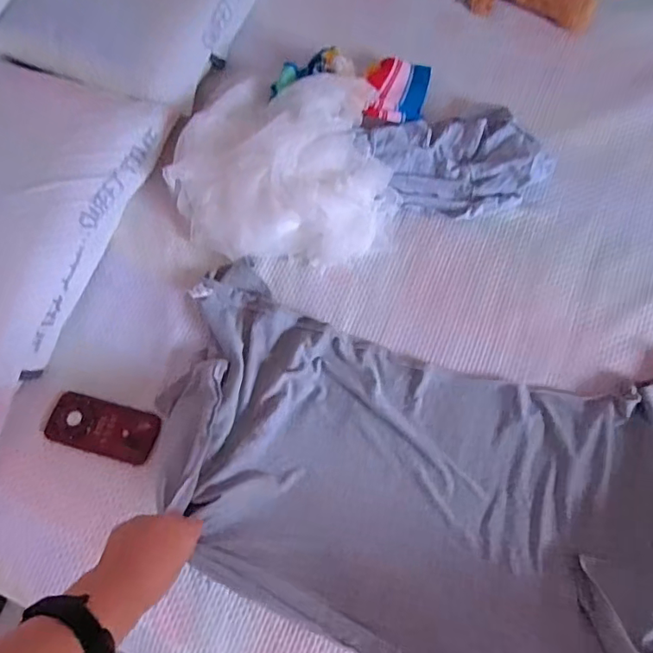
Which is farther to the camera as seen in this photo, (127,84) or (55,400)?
(127,84)

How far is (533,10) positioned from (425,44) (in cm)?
21.9

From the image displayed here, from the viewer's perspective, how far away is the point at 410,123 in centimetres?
99.3

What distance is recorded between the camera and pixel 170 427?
2.631 feet

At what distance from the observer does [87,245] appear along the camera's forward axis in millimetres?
892

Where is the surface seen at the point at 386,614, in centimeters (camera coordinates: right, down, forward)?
(7.4, 35.6, 63.9)

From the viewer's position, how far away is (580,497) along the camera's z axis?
763 mm

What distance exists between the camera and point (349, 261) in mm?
896

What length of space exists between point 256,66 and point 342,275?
1.753 feet

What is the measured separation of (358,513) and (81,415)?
18.54 inches

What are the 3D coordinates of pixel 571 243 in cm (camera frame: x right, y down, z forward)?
(44.2, -15.0, 93.2)

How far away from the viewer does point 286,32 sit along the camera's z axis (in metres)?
1.119

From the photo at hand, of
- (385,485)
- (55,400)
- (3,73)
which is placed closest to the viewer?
(385,485)

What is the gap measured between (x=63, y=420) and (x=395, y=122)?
79.8 cm

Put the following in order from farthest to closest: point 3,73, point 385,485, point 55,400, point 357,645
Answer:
point 3,73, point 55,400, point 385,485, point 357,645

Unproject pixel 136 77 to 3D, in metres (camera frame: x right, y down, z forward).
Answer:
(-0.369, -0.485, 1.005)

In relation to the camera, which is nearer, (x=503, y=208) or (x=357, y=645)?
(x=357, y=645)

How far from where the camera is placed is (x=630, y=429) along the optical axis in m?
0.785

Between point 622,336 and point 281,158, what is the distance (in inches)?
25.13

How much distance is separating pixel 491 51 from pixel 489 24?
0.164ft

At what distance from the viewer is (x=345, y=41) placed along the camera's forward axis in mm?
1131

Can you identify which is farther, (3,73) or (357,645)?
(3,73)

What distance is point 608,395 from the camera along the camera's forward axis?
0.810 metres
